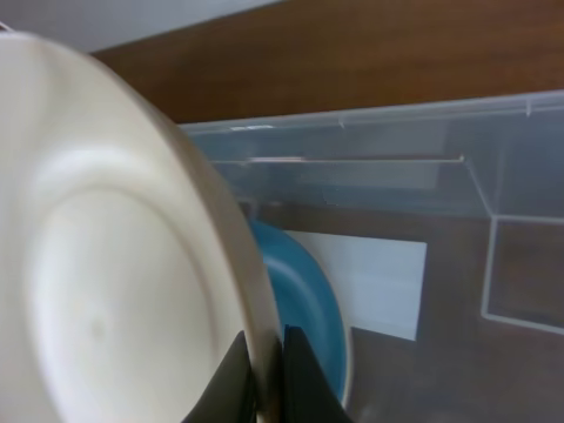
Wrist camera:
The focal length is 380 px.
The Euclidean distance from pixel <303, 353> to the white label at <375, 282> measures 24 cm.
The Euclidean distance from pixel <228, 396> to pixel <213, 34> measures 53 cm.
The Euclidean distance from pixel <561, 398> to pixel <350, 89> measures 28 cm.
The Euclidean distance from pixel <29, 66> to pixel <534, 138> measures 21 cm.
The distance between the lens and pixel <228, 396> is 6 cm.
The camera is separated from the white label at <375, 282> by 30 cm.
From where the picture was taken, pixel <213, 34> is about 51 cm away.
Along the optical axis, pixel <350, 89> is offset behind pixel <534, 138> by 20 cm.
